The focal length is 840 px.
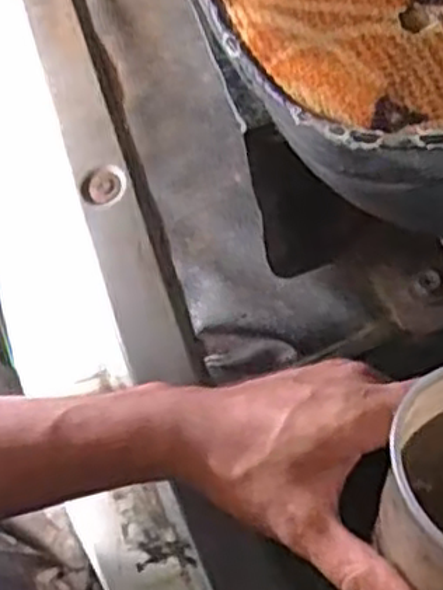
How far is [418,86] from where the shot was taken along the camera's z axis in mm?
277

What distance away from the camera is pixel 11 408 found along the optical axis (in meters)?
0.428

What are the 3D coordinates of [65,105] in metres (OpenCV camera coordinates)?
(-0.098, -0.120, 0.532)

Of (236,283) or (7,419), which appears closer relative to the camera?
(7,419)

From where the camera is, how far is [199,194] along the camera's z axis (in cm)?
49.8

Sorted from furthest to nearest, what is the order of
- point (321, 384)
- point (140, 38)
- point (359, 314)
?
point (140, 38) > point (359, 314) > point (321, 384)

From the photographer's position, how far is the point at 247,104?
13.63 inches

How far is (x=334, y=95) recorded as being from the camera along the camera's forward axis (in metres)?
0.285

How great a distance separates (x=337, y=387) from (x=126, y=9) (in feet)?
1.059

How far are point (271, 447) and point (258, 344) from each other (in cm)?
8.3

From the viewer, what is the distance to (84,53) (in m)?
0.552

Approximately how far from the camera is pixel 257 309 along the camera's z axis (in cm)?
46.7

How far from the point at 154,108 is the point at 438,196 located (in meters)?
0.291

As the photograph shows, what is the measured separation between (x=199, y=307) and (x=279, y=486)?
0.414 feet

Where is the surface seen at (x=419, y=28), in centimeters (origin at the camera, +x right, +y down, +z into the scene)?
(6.8, -9.2, 28.0)

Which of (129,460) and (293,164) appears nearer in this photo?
(293,164)

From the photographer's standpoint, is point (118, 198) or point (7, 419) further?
point (118, 198)

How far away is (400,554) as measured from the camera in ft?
1.171

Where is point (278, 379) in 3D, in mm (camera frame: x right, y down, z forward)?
(29, 42, 431)

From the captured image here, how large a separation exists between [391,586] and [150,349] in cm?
19.0

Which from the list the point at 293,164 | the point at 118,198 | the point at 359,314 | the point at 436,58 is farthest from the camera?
the point at 118,198

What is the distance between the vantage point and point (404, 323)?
44.5cm

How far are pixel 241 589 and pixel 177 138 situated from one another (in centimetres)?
26.3
